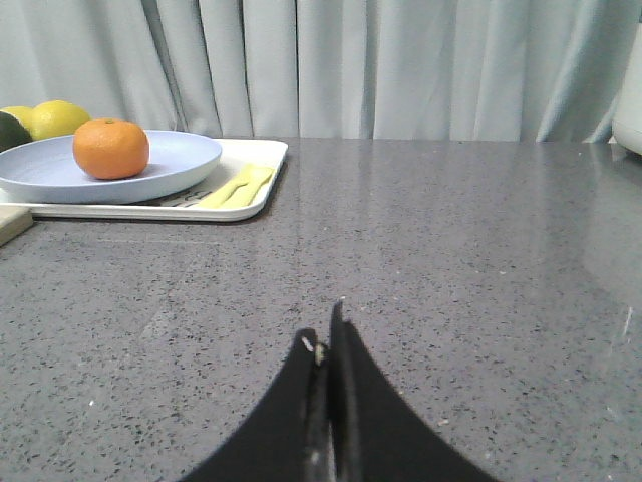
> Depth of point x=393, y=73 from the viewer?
706 mm
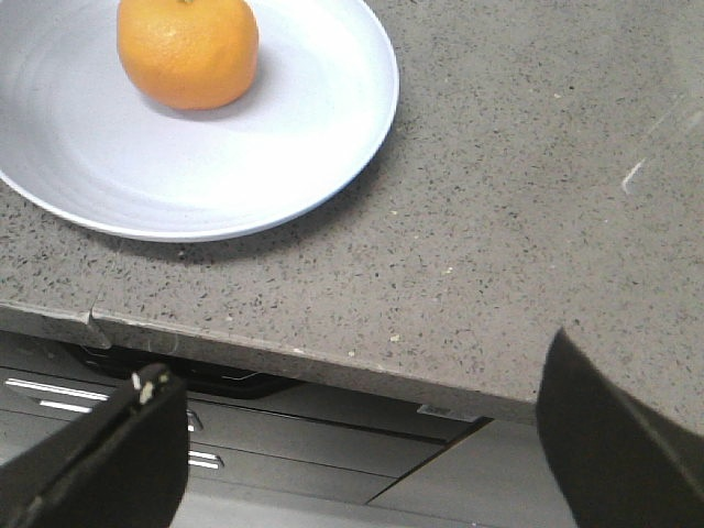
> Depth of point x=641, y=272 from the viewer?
295 mm
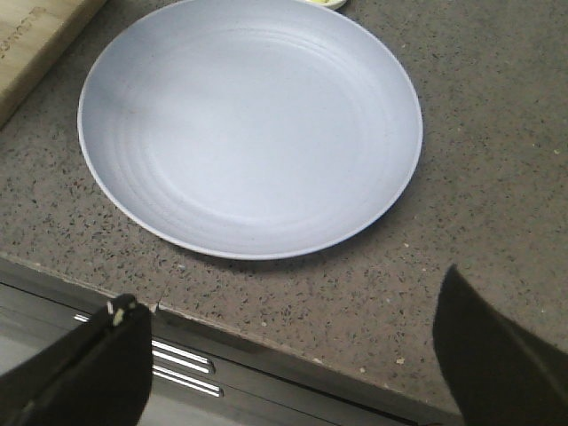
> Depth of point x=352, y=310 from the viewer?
260 mm
